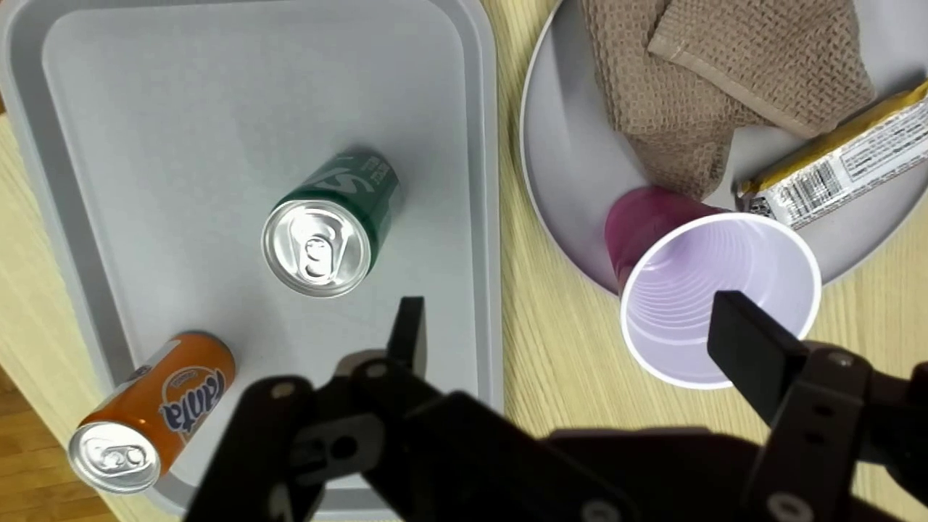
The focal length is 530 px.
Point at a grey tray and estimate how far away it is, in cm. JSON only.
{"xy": [185, 100], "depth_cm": 33.8}
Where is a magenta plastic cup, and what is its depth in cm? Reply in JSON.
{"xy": [691, 251], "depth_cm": 35.1}
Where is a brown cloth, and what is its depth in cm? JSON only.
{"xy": [675, 114], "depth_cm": 27.5}
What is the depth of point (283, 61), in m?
0.328
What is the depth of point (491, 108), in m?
0.322
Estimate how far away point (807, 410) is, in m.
0.089
